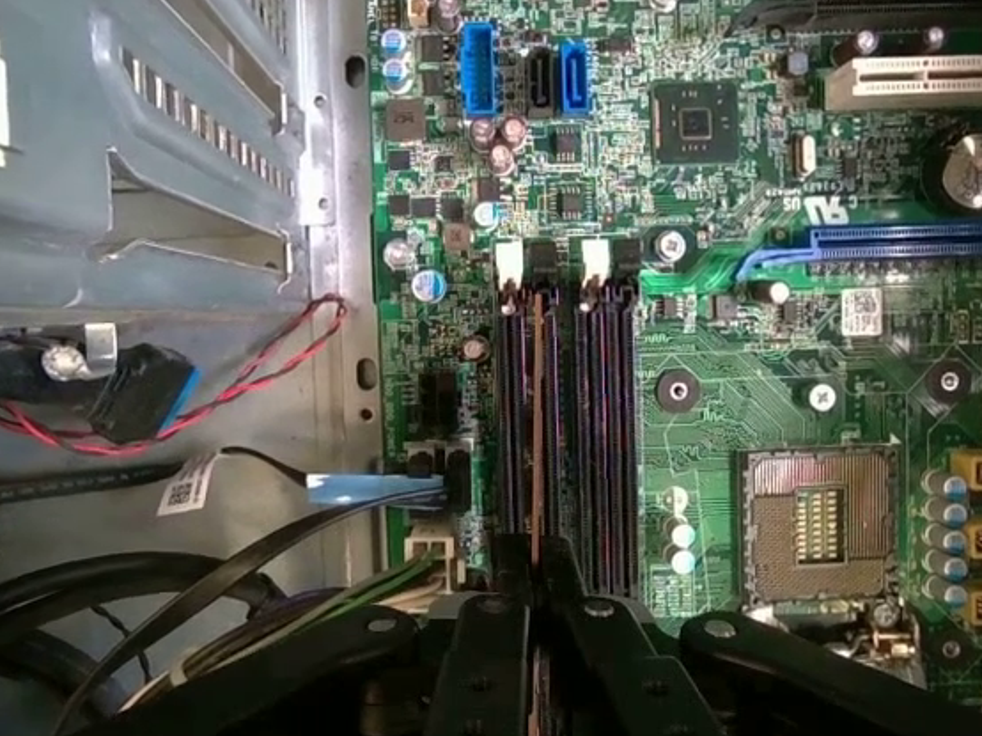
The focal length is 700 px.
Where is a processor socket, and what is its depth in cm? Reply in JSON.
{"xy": [818, 524], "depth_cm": 19.2}
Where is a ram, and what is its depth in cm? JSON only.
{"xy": [537, 426], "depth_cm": 17.5}
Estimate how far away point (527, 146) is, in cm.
18.7
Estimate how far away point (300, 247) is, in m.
0.182
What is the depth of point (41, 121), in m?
0.070
